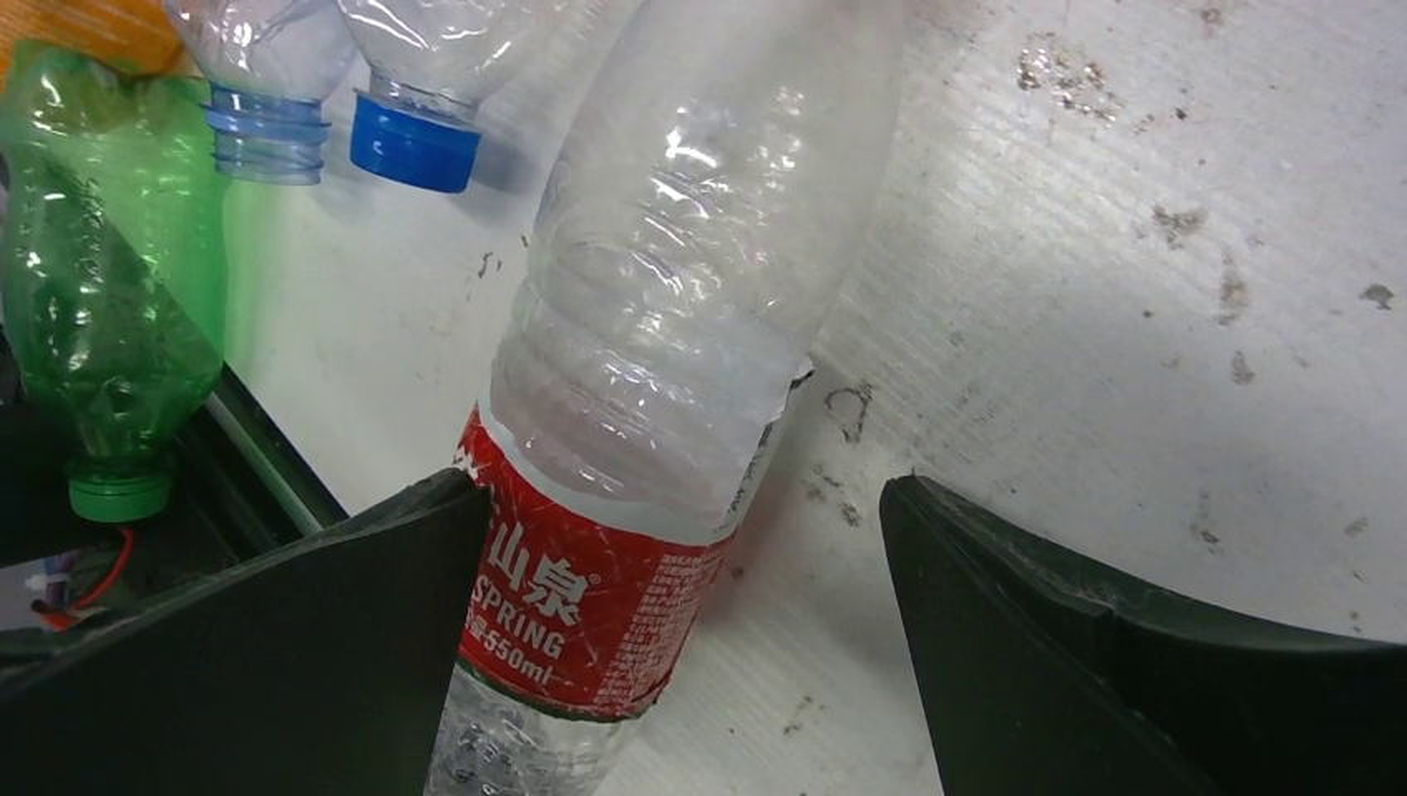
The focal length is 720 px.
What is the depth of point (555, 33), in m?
0.19
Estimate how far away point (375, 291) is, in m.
0.23
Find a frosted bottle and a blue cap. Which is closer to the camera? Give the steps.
Frosted bottle: at (725, 150), depth ≈ 12.9 cm
Blue cap: at (412, 150), depth ≈ 17.5 cm
Compare the depths: 12.9 < 17.5
Closer to the camera: frosted bottle
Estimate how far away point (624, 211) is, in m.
0.13
